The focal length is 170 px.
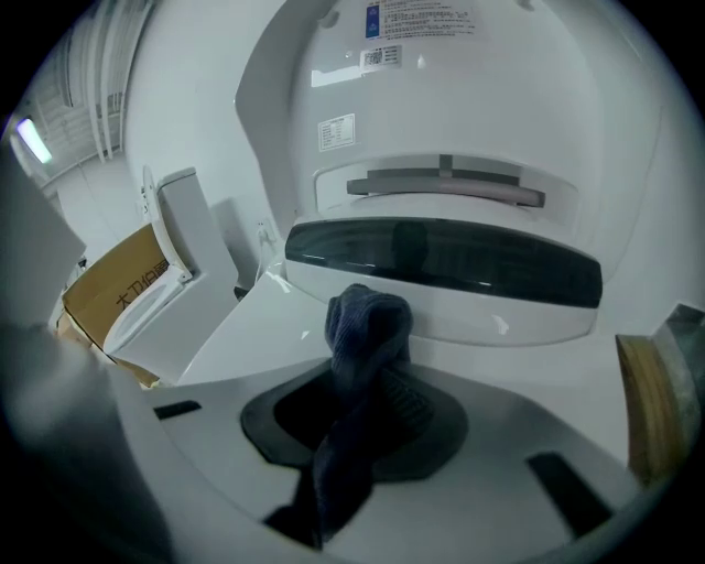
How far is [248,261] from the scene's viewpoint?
0.66 meters

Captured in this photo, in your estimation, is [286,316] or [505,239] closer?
[505,239]

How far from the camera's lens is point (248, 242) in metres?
0.58

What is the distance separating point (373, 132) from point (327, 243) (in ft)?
0.46

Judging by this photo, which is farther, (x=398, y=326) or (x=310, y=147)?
(x=310, y=147)

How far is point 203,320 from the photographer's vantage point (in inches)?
17.56

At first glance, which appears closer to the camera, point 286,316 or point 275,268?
point 286,316

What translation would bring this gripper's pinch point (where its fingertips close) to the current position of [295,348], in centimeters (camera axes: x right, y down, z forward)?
(-4.4, 0.7, 2.4)

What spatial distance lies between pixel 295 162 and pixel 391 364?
254 millimetres

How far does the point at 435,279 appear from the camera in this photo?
10.5cm

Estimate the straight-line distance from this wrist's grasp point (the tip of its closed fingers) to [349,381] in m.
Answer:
0.02

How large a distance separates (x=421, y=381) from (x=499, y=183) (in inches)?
8.30

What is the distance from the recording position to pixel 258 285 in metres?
0.18

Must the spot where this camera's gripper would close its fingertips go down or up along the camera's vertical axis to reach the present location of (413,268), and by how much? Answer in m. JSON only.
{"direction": "up", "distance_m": 0.060}

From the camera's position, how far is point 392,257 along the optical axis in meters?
0.12

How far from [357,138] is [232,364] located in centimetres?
26.7

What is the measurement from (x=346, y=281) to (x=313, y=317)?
4.8 cm

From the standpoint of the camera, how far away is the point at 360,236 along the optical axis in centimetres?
13.3

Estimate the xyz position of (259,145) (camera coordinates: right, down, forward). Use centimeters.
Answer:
(-12.1, -16.5, 15.7)

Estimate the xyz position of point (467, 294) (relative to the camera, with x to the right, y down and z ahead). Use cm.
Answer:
(7.2, 1.1, 9.6)

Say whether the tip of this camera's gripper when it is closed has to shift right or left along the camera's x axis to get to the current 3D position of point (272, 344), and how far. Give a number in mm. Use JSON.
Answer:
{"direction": "left", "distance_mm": 68}

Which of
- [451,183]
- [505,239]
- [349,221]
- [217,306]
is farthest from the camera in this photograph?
[217,306]

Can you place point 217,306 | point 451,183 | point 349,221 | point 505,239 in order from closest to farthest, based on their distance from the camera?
point 505,239
point 349,221
point 451,183
point 217,306

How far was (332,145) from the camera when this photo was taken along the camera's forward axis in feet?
0.56

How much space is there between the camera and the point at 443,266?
0.341 ft

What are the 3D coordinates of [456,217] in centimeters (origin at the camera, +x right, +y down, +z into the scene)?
(7.6, -4.6, 11.0)

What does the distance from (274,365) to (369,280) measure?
11.1 cm
